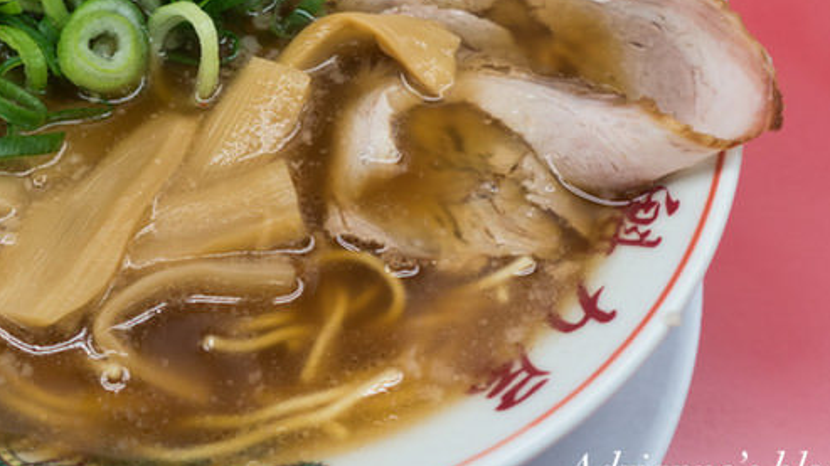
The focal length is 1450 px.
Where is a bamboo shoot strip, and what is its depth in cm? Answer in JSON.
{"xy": [83, 229], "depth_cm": 25.6}
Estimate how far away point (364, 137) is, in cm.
27.2
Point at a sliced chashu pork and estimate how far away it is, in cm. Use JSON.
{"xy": [586, 130], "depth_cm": 26.0}
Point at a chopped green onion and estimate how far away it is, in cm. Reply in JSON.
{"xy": [103, 47], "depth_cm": 28.6}
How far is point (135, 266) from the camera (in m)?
0.256
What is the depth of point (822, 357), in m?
0.282
